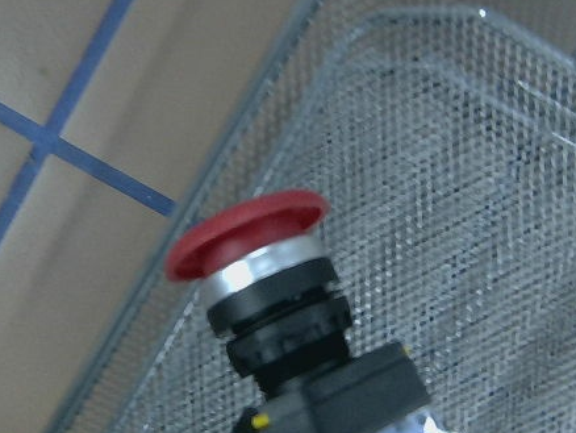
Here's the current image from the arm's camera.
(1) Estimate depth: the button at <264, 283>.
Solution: About 14.5 centimetres.
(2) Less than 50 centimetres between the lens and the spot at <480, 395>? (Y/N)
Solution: Y
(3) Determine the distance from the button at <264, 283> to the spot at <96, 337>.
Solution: I'd say 23.0 centimetres.
